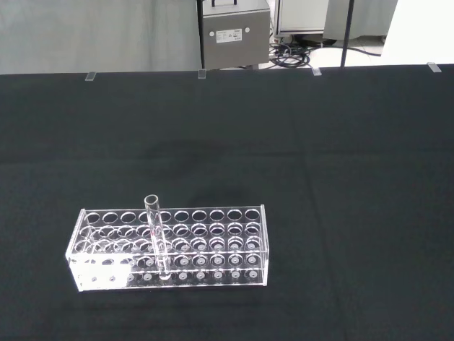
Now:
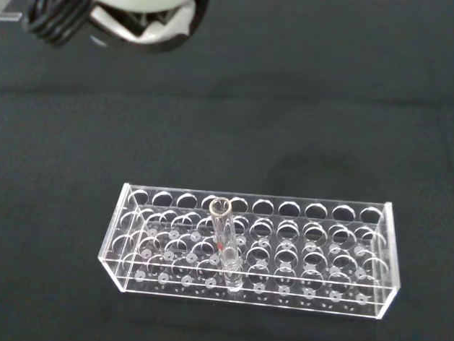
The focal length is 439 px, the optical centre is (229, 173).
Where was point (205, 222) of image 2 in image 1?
[141, 232]
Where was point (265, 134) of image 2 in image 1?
[183, 179]
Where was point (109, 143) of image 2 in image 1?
[63, 194]
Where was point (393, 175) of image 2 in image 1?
[273, 198]
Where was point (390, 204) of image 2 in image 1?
[263, 205]
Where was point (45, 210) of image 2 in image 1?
[15, 243]
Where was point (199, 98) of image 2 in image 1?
[133, 159]
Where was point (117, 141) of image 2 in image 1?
[70, 192]
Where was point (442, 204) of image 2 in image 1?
[305, 213]
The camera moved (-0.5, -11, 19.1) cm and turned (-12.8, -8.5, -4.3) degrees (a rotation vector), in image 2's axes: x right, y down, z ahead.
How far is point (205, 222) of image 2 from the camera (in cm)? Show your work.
Same point in image 1: (141, 232)
Lens distortion: small
With the camera's turn undone = (141, 232) rotated by (12.8, 8.5, 4.3) degrees = (207, 129)
Disparity in y = 129 - 222 = -93 px
Pixels from centre = 129 - 173 = -44 px
Depth = (focal length * move down - pixels from centre * move ahead) / disparity = (439 * (-11) - (-44) * 19.1) / (-93) = (-4829 - (-840.4)) / (-93) = -3988.6 / (-93) = 42.9 cm
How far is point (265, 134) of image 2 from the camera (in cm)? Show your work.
Same point in image 1: (183, 179)
Lens distortion: small
With the camera's turn undone = (183, 179) rotated by (12.8, 8.5, 4.3) degrees = (252, 79)
Disparity in y = 79 - 134 = -55 px
Pixels from centre = 79 - 173 = -94 px
Depth = (focal length * move down - pixels from centre * move ahead) / disparity = (439 * (-11) - (-94) * 19.1) / (-55) = (-4829 - (-1795.4)) / (-55) = -3033.6 / (-55) = 55.2 cm
